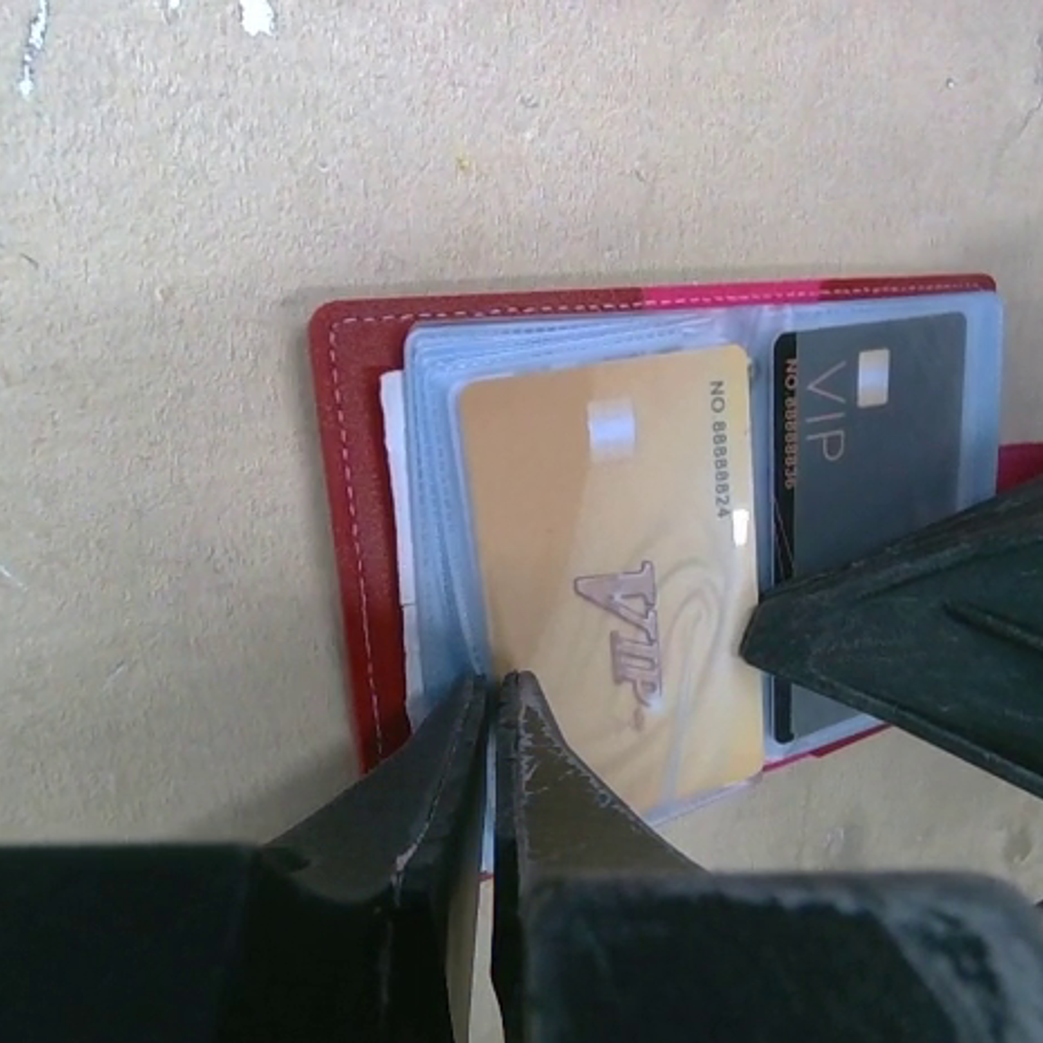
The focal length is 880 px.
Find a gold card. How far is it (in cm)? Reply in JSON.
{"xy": [608, 469], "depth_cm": 15.1}
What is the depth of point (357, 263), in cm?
13.7
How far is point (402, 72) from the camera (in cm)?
13.7
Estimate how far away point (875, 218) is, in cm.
18.9
